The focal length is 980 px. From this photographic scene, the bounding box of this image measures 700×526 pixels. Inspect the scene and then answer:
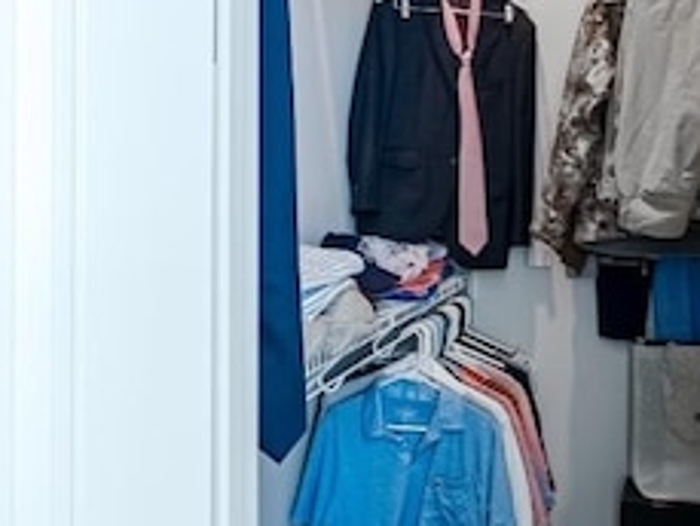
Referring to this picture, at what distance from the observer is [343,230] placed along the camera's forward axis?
2734 mm

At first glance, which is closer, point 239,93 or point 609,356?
point 239,93

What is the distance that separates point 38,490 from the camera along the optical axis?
0.94m

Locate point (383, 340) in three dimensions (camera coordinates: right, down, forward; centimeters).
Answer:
(9, 17, 231)

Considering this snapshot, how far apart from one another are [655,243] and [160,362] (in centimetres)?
172

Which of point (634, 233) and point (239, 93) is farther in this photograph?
point (634, 233)

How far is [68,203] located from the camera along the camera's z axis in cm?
92

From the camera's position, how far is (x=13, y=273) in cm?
91

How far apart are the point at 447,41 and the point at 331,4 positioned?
14.0 inches

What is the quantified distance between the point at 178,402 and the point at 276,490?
133cm

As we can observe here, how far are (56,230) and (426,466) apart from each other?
56.0 inches

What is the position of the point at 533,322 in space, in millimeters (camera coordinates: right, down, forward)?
(552, 172, 2894)

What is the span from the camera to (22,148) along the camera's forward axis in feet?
2.95

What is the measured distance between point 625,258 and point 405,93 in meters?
0.76

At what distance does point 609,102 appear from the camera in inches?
93.2

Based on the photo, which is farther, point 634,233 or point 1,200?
point 634,233

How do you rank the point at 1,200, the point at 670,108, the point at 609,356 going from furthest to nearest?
the point at 609,356 → the point at 670,108 → the point at 1,200

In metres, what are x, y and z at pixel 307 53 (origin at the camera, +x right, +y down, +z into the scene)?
(-0.10, -0.52, 2.41)

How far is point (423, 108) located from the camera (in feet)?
8.87

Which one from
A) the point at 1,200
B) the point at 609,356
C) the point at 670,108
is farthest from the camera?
the point at 609,356

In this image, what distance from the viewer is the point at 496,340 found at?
9.54ft

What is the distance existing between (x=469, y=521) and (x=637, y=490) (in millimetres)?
688

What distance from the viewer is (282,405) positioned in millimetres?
1491
